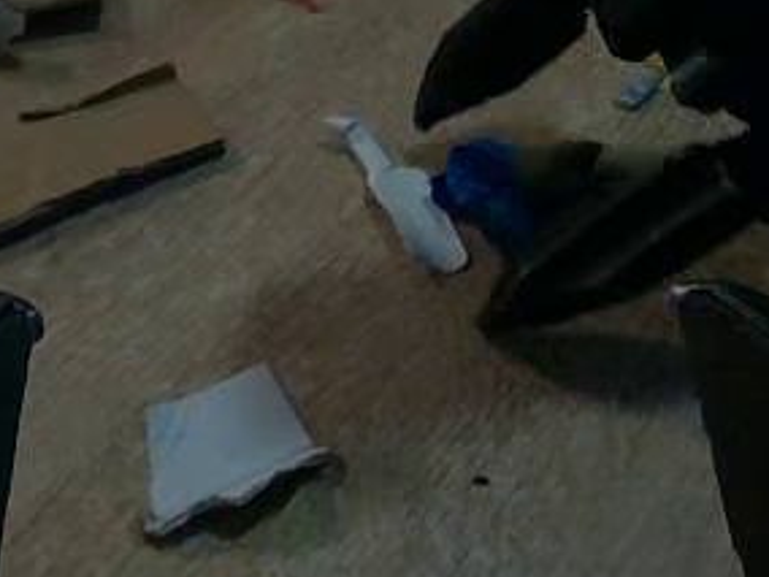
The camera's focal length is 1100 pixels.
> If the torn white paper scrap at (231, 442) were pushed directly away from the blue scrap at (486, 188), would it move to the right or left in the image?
Left.
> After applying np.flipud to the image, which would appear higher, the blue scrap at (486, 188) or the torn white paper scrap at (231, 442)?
The torn white paper scrap.
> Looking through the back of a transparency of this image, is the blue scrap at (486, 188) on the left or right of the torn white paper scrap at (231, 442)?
Left.
